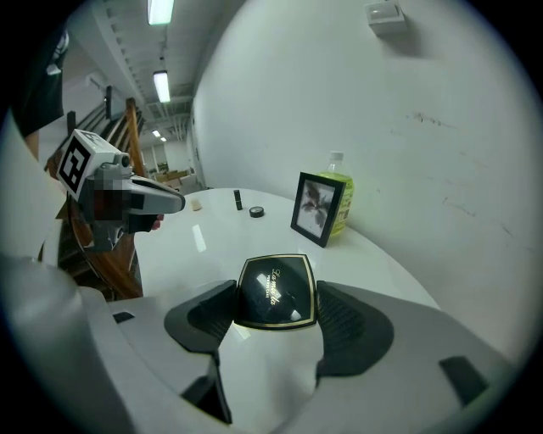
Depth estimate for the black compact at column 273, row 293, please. 9.4 centimeters
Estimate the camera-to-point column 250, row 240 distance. 32.8 centimeters
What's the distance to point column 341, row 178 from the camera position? 26.3 centimeters
